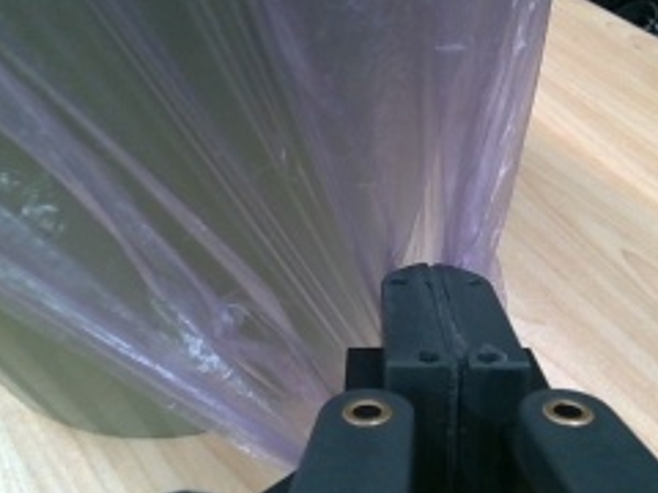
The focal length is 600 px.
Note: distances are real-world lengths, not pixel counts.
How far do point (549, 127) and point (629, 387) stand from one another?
0.159 meters

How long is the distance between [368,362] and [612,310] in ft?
0.600

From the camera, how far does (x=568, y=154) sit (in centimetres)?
30.3

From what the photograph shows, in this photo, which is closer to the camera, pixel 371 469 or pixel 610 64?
pixel 371 469

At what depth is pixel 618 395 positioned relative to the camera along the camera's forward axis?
0.209 meters

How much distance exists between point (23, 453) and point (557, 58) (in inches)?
13.62

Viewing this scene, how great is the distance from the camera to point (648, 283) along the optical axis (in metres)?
0.244

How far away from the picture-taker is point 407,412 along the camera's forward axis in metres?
0.067

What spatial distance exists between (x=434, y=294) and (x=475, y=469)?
0.100ft

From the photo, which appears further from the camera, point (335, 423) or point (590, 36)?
point (590, 36)

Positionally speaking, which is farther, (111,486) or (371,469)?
(111,486)

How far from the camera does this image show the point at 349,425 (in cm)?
6.6

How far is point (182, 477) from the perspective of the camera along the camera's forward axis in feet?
0.626

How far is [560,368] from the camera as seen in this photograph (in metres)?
0.216

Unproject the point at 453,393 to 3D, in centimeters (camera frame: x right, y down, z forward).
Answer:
(1.6, 1.9, 7.7)

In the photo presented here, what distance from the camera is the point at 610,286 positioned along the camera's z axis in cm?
24.4

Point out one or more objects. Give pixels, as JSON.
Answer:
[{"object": "taut film", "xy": [212, 146]}]

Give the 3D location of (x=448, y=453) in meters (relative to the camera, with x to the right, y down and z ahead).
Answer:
(0.016, 0.027, 0.077)
